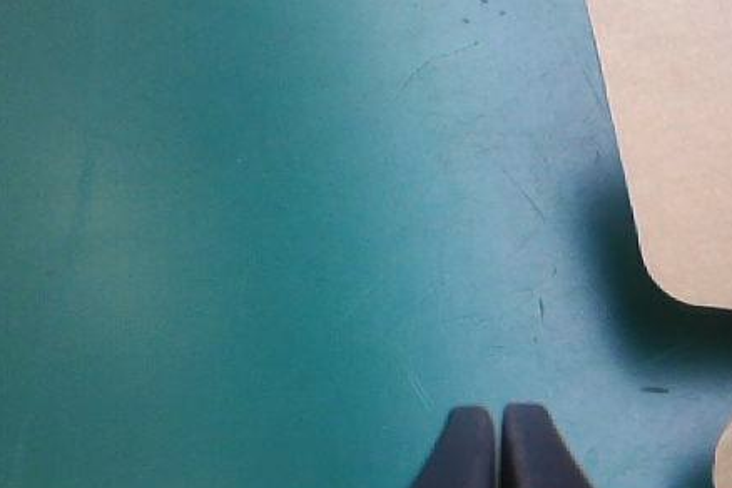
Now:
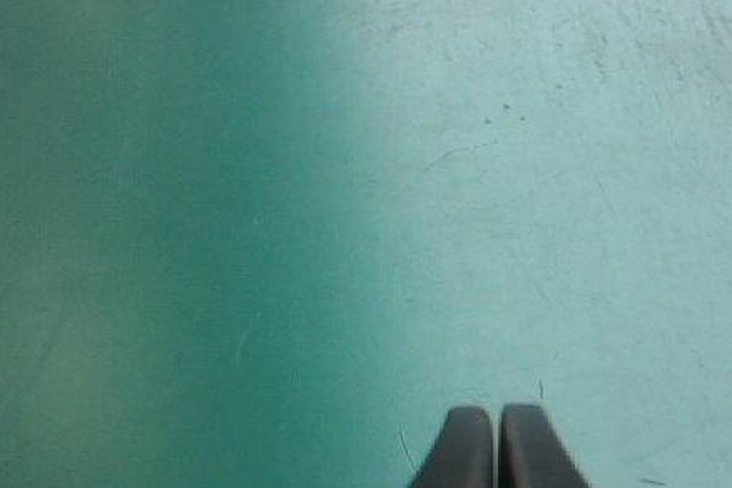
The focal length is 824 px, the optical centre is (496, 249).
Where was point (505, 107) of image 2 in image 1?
[482, 2]
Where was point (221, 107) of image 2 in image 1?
[185, 34]
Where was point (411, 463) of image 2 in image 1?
[420, 394]
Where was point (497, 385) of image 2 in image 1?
[497, 308]
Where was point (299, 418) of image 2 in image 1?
[308, 360]
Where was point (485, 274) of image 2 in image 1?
[476, 193]
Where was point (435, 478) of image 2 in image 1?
on the gripper
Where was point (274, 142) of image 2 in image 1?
[246, 69]
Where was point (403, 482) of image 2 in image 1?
[414, 413]
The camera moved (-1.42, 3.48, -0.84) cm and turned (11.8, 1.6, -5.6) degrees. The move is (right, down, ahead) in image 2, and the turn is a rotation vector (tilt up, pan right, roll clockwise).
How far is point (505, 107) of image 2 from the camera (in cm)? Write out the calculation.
In image 1: (482, 2)
Lens distortion: small
Without the rotation = (482, 2) rotated by (-11.8, -1.6, 5.6) degrees = (475, 177)
Disparity in y = 177 - 107 = 70 px
Pixels from centre = 177 - 249 = -72 px
Depth = (focal length * move down - pixels from centre * move ahead) / disparity = (824 * 3.48 - (-72) * (-0.84)) / 70 = (2867.52 - 60.48) / 70 = 2807.04 / 70 = 40.1 cm
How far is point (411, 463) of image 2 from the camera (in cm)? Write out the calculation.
In image 1: (420, 394)
Lens distortion: small
Without the rotation = (420, 394) rotated by (-11.8, -1.6, 5.6) degrees = (368, 569)
Disparity in y = 569 - 463 = 106 px
Pixels from centre = 569 - 249 = 320 px
Depth = (focal length * move down - pixels from centre * move ahead) / disparity = (824 * 3.48 - 320 * (-0.84)) / 106 = (2867.52 - (-268.8)) / 106 = 3136.32 / 106 = 29.6 cm
